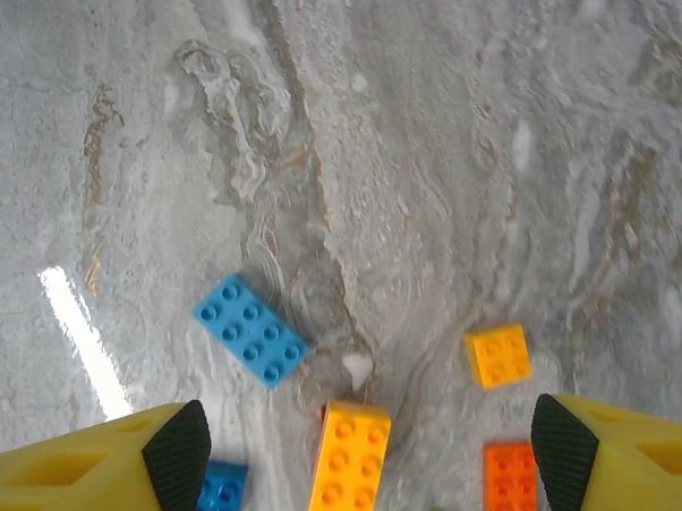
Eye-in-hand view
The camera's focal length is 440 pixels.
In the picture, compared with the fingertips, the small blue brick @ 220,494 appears lower.
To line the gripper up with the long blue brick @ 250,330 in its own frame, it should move 6.4 cm to the left and 7.5 cm down.
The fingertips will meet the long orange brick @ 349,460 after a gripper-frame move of 0.8 cm to the left, 11.3 cm down and 8.2 cm forward.
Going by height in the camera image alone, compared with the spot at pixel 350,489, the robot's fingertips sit higher.
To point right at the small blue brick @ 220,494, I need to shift 8.1 cm to the left and 15.5 cm down.
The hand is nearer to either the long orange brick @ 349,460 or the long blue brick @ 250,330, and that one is the long orange brick.
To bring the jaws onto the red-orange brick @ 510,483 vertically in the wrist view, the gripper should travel 17.5 cm down.
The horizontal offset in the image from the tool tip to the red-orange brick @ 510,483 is 9.0 cm to the right.
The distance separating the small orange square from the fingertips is 19.3 cm.
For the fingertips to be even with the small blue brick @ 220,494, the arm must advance 9.4 cm.
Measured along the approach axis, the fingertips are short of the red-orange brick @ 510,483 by 11.6 cm.
